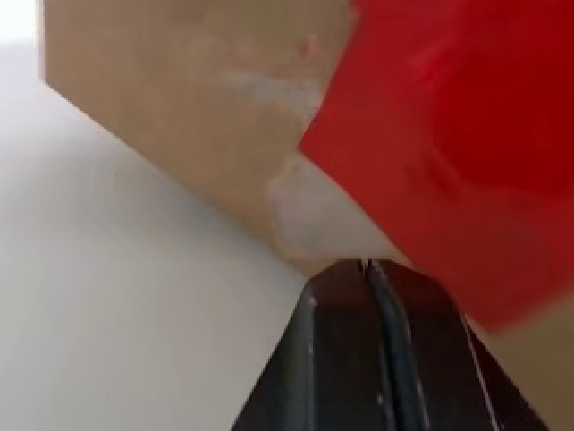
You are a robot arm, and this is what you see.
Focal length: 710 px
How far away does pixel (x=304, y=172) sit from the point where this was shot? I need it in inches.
about 4.0 inches
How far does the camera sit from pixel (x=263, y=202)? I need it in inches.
about 4.4 inches
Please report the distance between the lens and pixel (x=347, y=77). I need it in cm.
about 8.6 centimetres
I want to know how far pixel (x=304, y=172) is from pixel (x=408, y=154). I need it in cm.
about 2.1 centimetres
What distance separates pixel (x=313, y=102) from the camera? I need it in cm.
about 9.3 centimetres
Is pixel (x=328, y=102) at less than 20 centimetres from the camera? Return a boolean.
true
